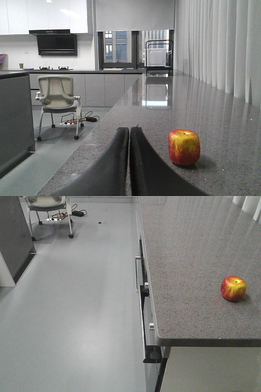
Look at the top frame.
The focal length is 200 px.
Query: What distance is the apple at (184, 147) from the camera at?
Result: 39.5 cm
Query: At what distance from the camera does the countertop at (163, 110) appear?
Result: 86.6 cm
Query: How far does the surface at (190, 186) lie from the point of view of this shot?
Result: 7.5 cm
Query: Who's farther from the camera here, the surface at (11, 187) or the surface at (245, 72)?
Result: the surface at (11, 187)
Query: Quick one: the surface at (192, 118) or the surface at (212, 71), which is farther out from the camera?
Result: the surface at (212, 71)
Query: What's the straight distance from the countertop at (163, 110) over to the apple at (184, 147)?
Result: 47.4 cm
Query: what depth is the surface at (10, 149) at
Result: 196.3 cm
